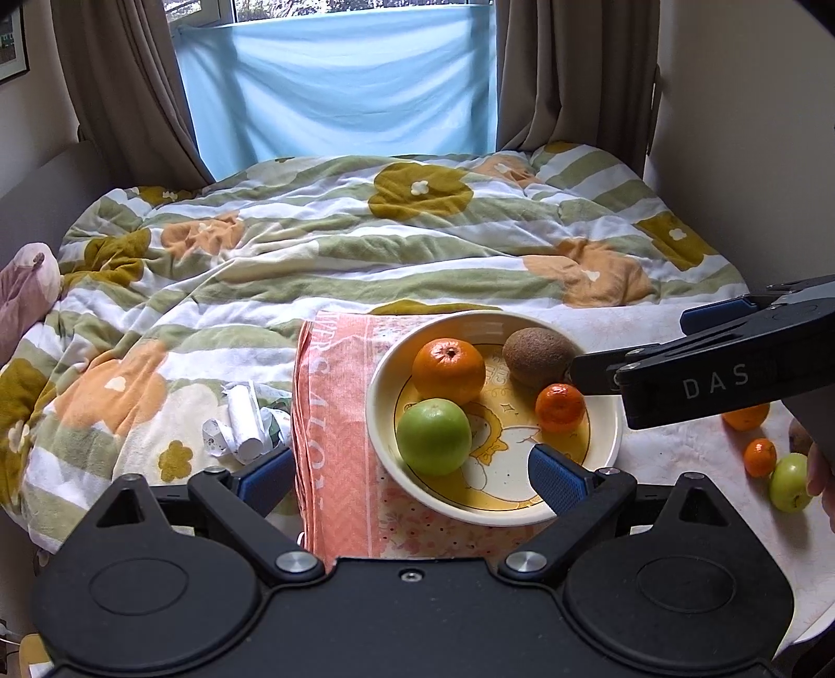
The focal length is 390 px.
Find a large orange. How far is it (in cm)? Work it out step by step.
Position in the image: (448, 368)
Edges: (412, 363), (485, 377)
Apparent size = √((485 - 412)² + (377 - 363)²) = 74 px
Physical size ≈ 5.7 cm
Distance from the camera = focal length × physical size / apparent size = 390 × 5.7 / 74 = 30.0 cm
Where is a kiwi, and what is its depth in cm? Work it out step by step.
Position in the image: (537, 356)
Edges: (524, 384), (548, 329)
Apparent size = √((548 - 524)² + (384 - 329)²) = 60 px
Physical size ≈ 5.0 cm
Distance from the camera = focal length × physical size / apparent size = 390 × 5.0 / 60 = 32.5 cm
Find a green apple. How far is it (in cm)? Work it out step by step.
Position in the image: (433, 434)
Edges: (424, 400), (443, 474)
Apparent size = √((443 - 424)² + (474 - 400)²) = 76 px
Physical size ≈ 5.2 cm
Distance from the camera = focal length × physical size / apparent size = 390 × 5.2 / 76 = 26.7 cm
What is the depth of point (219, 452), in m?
0.504
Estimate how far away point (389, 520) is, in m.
0.259
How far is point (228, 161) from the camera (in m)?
1.275
